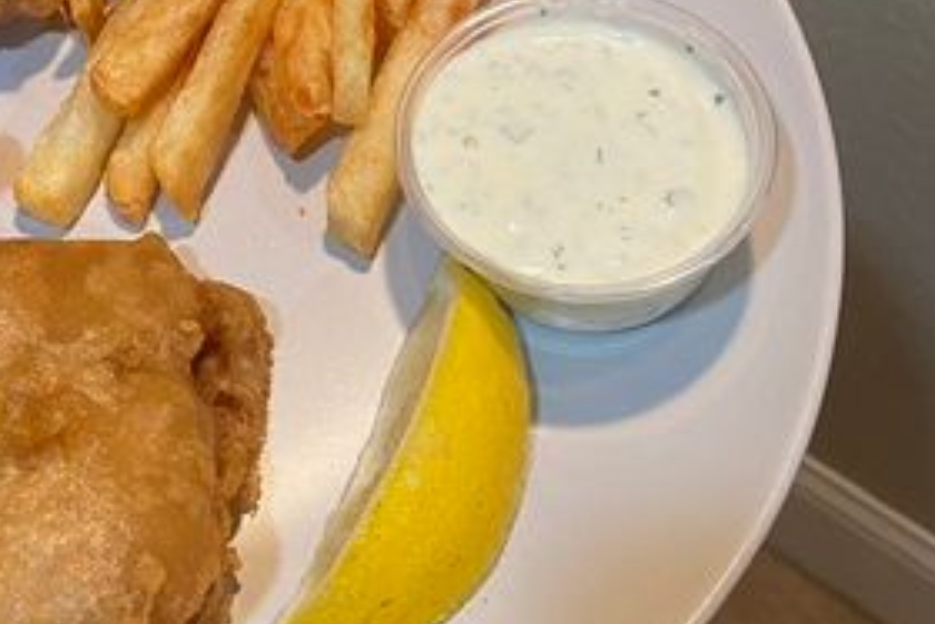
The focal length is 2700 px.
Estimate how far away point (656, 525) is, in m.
0.44
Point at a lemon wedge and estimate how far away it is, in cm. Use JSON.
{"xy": [422, 488], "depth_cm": 42.8}
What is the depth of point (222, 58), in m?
0.49
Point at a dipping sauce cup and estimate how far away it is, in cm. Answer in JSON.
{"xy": [586, 151], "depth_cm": 47.1}
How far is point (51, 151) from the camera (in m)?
0.49
